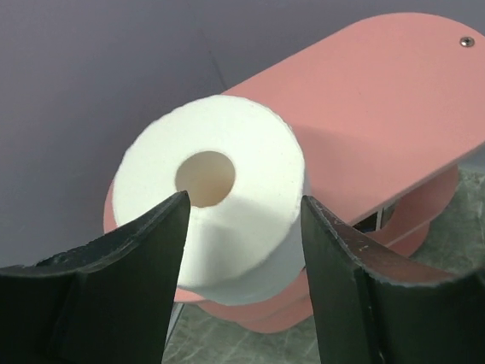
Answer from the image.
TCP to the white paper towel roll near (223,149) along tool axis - 4.3 cm
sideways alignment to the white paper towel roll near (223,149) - 1.4 cm left
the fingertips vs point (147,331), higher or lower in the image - higher
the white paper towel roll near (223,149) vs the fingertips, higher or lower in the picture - higher
